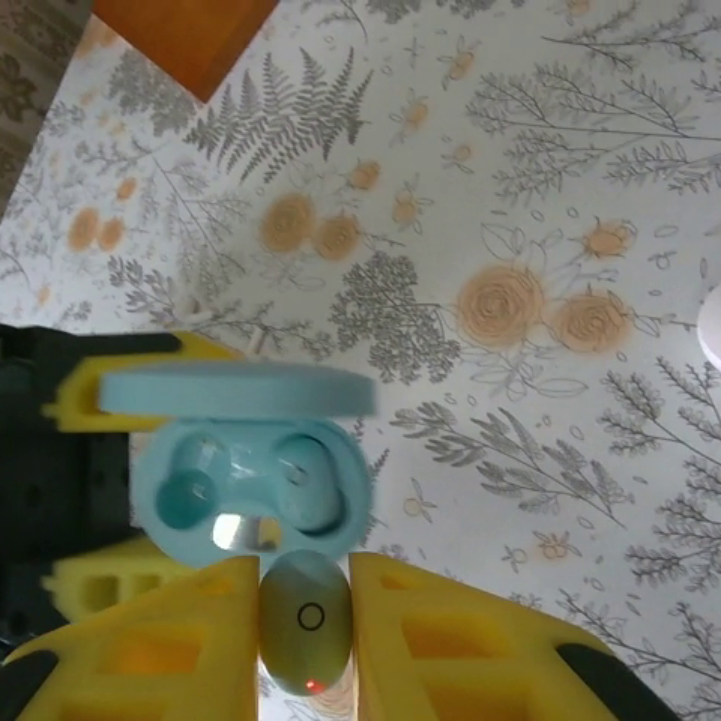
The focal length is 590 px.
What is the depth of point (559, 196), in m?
0.276
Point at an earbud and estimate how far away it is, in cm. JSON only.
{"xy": [308, 494], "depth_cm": 13.5}
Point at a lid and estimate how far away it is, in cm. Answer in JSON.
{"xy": [221, 389], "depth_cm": 10.8}
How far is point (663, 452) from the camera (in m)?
0.229
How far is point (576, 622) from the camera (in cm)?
23.2
